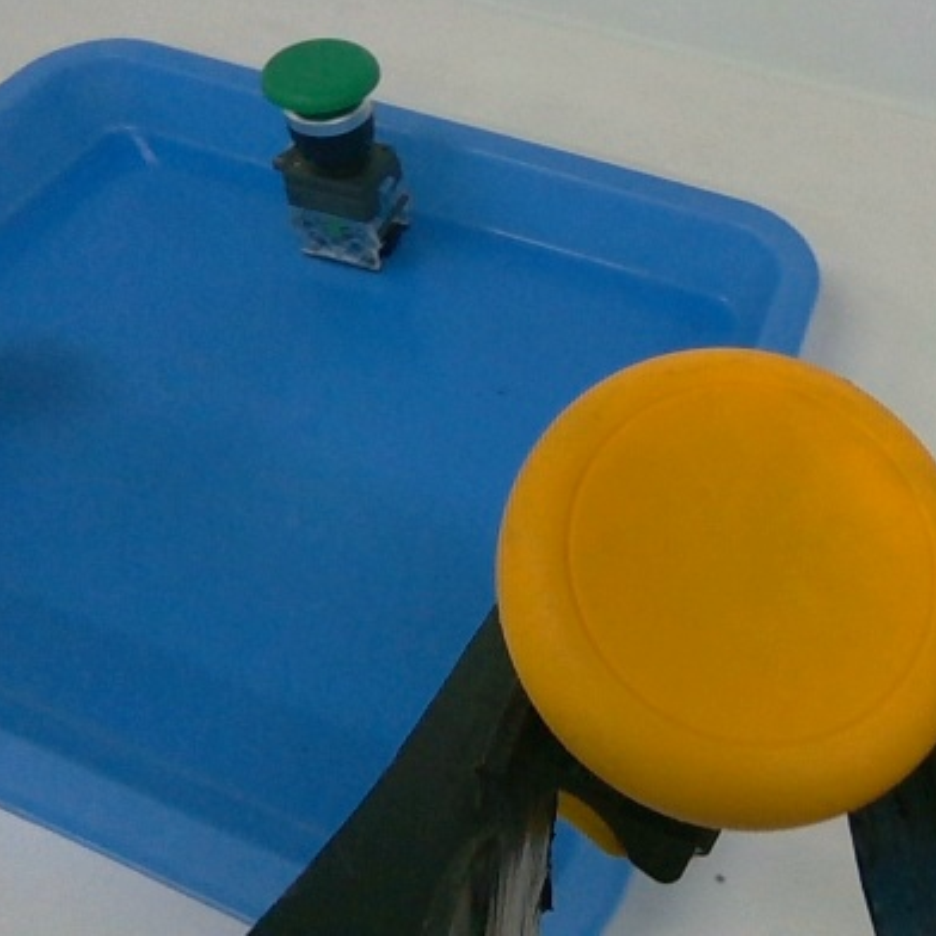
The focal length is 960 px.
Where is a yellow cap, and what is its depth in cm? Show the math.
Pixel: (739, 583)
Edges: (739, 349), (739, 827)
Span in pixels = 827 - 349 = 478 px
Actual span ≈ 3.7 cm
Distance = focal length · actual span / span in pixels = 960 · 3.7 / 478 = 7.4 cm
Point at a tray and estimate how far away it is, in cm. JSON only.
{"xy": [161, 595], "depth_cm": 27.2}
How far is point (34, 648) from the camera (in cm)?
26.1
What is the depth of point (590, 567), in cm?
7.1
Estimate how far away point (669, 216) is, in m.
0.34
